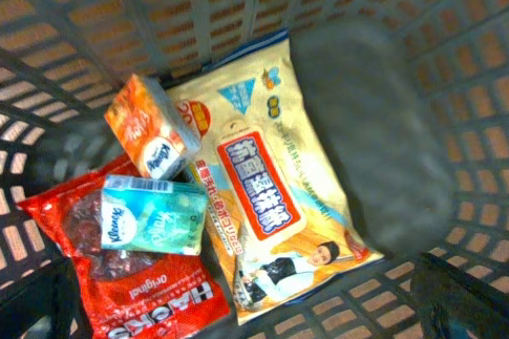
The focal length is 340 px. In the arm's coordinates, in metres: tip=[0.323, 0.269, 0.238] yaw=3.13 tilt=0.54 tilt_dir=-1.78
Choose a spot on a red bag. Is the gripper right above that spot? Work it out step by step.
Red bag: pixel (152, 295)
Going straight down, the gripper lands at: (219, 212)
Offset right in the picture ≈ -0.052 m
Offset up in the picture ≈ -0.068 m
Picture right, in the arm's axes = (cos(yaw), sin(yaw)) = (cos(3.13), sin(3.13)) = (-1.000, 0.012)
Picture up, in the arm's axes = (-sin(yaw), cos(yaw)) = (-0.012, -1.000)
Move = offset right · picture right + offset up · picture up = -0.052 · (-1.000, 0.012) + (-0.068) · (-0.012, -1.000) = (0.053, 0.067) m
New position = tip + move = (0.323, 0.269) + (0.053, 0.067) = (0.376, 0.336) m
Length of the move = √(0.053² + 0.067²) = 0.085 m
Lined up (within 0.02 m)? 0.085 ≥ 0.02, so no
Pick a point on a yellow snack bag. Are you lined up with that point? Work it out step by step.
Yellow snack bag: pixel (287, 242)
Going straight down, the gripper lands at: (219, 212)
Offset right in the picture ≈ 0.054 m
Offset up in the picture ≈ -0.024 m
Picture right, in the arm's axes = (cos(yaw), sin(yaw)) = (cos(3.13), sin(3.13)) = (-1.000, 0.012)
Picture up, in the arm's axes = (-sin(yaw), cos(yaw)) = (-0.012, -1.000)
Move = offset right · picture right + offset up · picture up = 0.054 · (-1.000, 0.012) + (-0.024) · (-0.012, -1.000) = (-0.054, 0.025) m
New position = tip + move = (0.323, 0.269) + (-0.054, 0.025) = (0.269, 0.294) m
Length of the move = √((-0.054)² + 0.025²) = 0.060 m
Lined up (within 0.02 m)? 0.060 ≥ 0.02, so no
